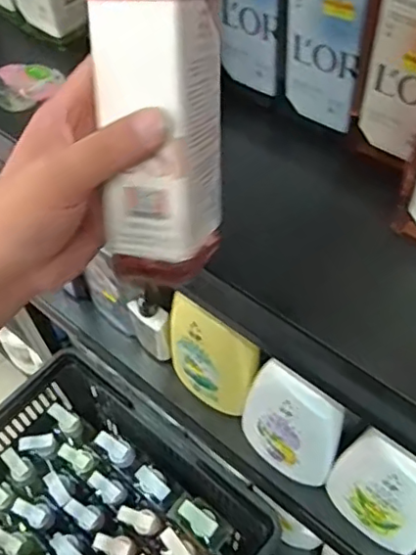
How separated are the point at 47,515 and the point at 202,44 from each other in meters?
0.811

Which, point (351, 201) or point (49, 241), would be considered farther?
point (351, 201)

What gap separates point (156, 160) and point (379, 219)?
0.200m

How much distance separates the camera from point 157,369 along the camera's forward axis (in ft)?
2.483

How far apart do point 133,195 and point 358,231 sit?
0.192 meters

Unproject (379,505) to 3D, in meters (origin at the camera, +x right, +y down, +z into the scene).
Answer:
(0.160, 0.213, 0.540)

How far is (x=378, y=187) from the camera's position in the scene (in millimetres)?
442

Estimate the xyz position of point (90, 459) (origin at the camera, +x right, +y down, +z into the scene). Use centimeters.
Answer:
(-18.9, 29.4, 93.5)

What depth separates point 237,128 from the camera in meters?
0.492

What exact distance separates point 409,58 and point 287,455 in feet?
1.301

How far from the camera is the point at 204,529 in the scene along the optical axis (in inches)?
30.96

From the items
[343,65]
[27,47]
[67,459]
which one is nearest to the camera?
[343,65]

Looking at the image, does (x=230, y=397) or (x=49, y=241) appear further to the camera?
(x=230, y=397)

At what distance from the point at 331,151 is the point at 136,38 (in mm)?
226

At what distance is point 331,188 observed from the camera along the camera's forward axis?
17.84 inches

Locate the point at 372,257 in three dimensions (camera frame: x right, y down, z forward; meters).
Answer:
(0.121, -0.014, 0.429)

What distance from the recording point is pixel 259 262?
0.447 metres

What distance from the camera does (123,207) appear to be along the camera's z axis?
1.062 ft

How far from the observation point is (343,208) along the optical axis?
44.3 cm

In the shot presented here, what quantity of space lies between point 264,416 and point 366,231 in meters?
0.250

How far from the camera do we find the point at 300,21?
40.9 centimetres

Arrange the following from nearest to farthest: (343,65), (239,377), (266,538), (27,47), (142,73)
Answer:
(142,73) → (343,65) → (27,47) → (239,377) → (266,538)

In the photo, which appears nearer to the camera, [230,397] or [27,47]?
[27,47]
